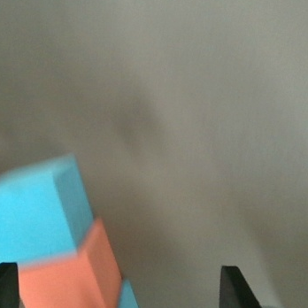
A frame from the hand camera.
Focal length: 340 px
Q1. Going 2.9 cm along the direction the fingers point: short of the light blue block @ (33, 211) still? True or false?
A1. true

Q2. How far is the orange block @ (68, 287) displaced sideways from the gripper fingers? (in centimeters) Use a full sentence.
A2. The TCP must translate sideways to align with the orange block @ (68, 287), by 4.1 cm left.

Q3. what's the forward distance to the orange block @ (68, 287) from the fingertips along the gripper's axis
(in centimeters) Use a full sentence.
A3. The approach depth from the fingertips to the orange block @ (68, 287) is about 7.3 cm.

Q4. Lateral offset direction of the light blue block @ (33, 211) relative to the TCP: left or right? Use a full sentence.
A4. Compared with the jaws, the light blue block @ (33, 211) is off to the left.

